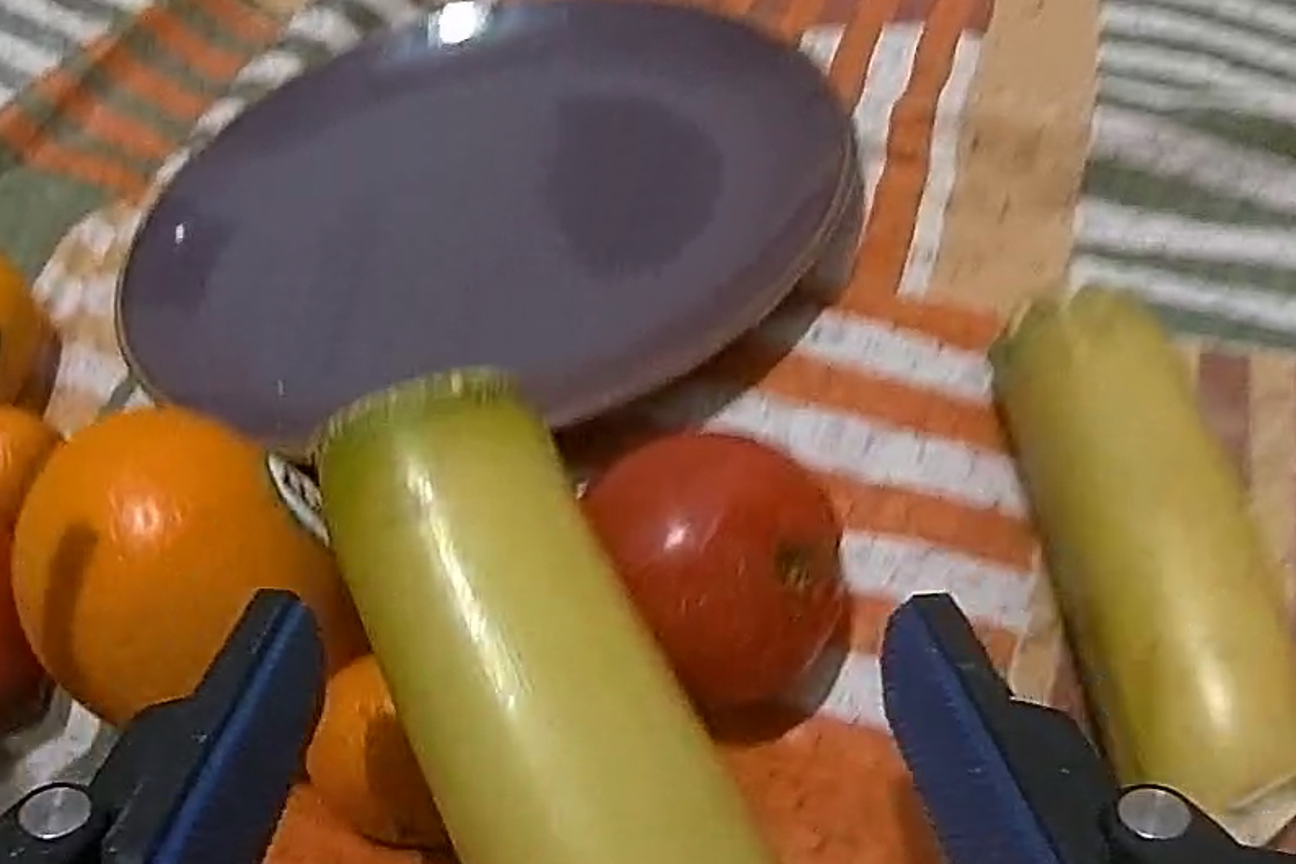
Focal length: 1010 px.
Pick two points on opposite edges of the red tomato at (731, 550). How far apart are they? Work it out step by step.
True size ≈ 4.4 cm
Opposite edges: (669, 437), (801, 676)
Apparent size = √((801 − 669)² + (676 − 437)²) = 273 px
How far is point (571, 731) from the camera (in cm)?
11.7
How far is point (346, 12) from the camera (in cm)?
33.5
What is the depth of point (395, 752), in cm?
14.2
